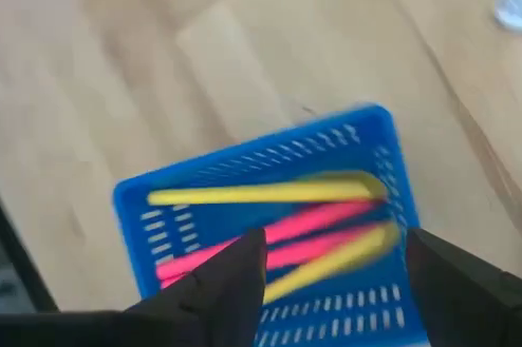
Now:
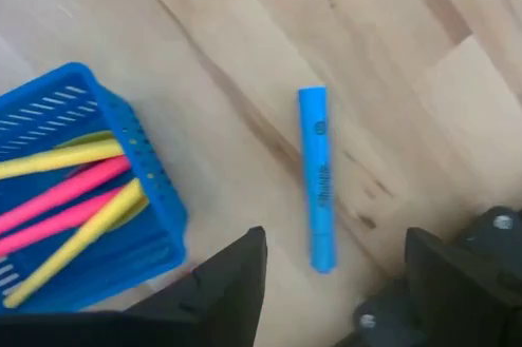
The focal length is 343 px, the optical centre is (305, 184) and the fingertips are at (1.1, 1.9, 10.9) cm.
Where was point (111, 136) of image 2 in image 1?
[360, 177]
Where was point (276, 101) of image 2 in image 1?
out of view
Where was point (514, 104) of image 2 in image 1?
out of view
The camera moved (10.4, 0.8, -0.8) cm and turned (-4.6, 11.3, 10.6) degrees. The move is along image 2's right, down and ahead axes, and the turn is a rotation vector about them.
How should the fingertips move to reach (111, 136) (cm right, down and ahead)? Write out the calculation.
In image 1: (360, 177)
Lens distortion: small
Without the rotation = (360, 177) rotated by (4.6, -11.3, -10.6) degrees = (288, 146)
Shift in x = 288 − 111 = 177 px
Pixels from centre = 288 − 305 = -17 px
Depth = (focal length × move right − pixels from centre × move ahead) ÷ shift = (343 × 10.4 − (-17) × (-0.8)) ÷ 177 = (3567.2 − 13.6) ÷ 177 = 3553.6 ÷ 177 = 20.1 cm
Right of the camera ≈ -11.5 cm
Down from the camera ≈ -2.9 cm
From the fingertips = (right, down, depth) − fingertips = (-11.5, -2.9, 20.1) − (1.1, 1.9, 10.9) = (-12.6, -4.8, 9.2) cm
Is that point where the fingertips would close? no
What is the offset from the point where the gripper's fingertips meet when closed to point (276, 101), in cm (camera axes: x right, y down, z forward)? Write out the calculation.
In image 1: out of view, so can't triangulate
Estimated depth ≈ 21.9 cm
Right of the camera = (x − centre x) × depth ÷ focal length = (276 − 305) × 21.9 ÷ 343 = -1.9 cm
Down from the camera = (y − centre y) × depth ÷ focal length = (101 − 184) × 21.9 ÷ 343 = -5.3 cm
From the fingertips = (right, down, depth) − fingertips = (-1.9, -5.3, 21.9) − (1.1, 1.9, 10.9) = (-3.0, -7.2, 11.0) cm
Is that point where the fingertips would close? no
